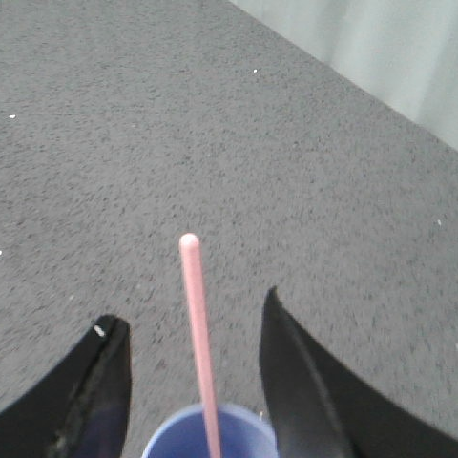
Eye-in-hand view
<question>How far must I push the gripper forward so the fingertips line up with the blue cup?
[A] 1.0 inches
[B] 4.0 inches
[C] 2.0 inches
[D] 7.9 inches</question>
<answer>[B]</answer>
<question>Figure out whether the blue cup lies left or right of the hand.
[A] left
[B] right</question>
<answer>[B]</answer>
